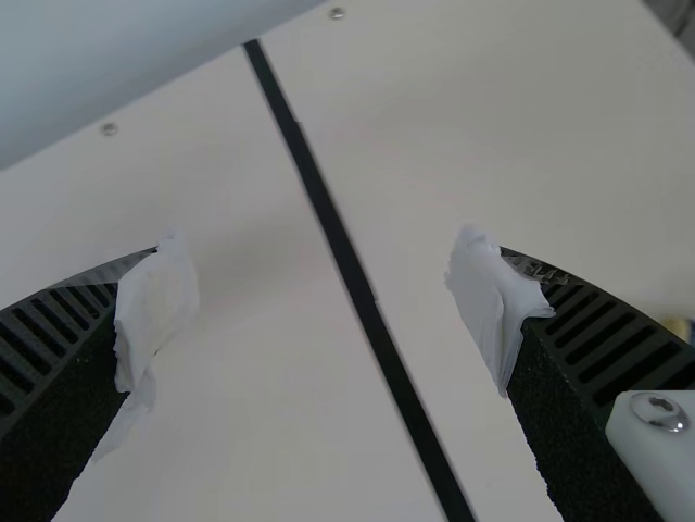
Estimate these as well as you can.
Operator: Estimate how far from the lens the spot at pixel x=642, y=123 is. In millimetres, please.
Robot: 333 millimetres
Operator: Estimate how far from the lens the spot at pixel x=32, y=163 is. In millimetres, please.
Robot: 430 millimetres
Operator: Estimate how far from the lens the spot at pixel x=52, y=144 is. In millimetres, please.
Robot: 432 millimetres
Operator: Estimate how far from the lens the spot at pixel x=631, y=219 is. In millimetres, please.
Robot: 315 millimetres
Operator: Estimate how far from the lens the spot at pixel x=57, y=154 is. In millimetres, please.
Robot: 427 millimetres
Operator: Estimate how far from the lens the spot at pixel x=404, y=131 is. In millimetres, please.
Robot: 366 millimetres
